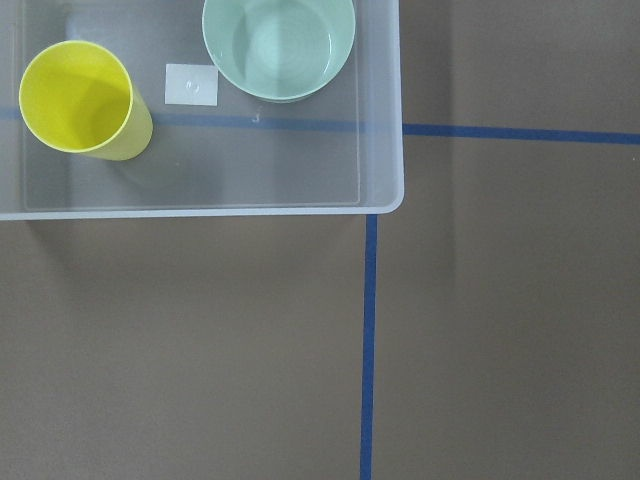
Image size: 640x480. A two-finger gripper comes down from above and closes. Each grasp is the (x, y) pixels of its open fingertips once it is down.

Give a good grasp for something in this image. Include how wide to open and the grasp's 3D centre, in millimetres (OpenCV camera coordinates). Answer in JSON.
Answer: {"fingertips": [[57, 158], [129, 59]], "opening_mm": 90, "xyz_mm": [-167, -99, 343]}

